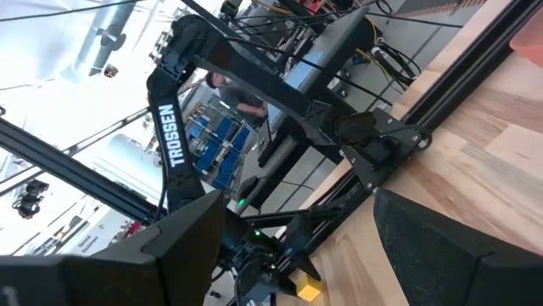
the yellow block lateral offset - 45 millimeters right
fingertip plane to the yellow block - 260 millimeters
